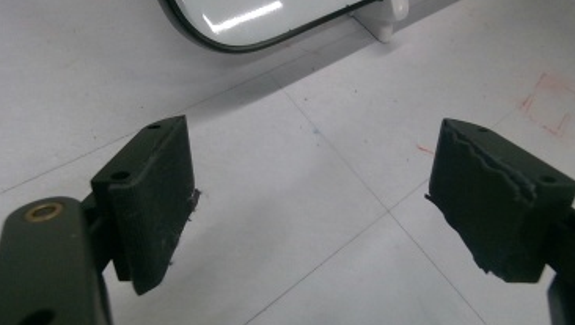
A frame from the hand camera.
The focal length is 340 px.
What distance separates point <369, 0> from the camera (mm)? 177 millimetres
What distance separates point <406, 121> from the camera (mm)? 177 millimetres
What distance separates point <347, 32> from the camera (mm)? 203 millimetres
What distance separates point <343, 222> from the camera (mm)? 145 millimetres
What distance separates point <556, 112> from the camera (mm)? 199 millimetres
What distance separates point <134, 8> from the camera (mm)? 187 millimetres
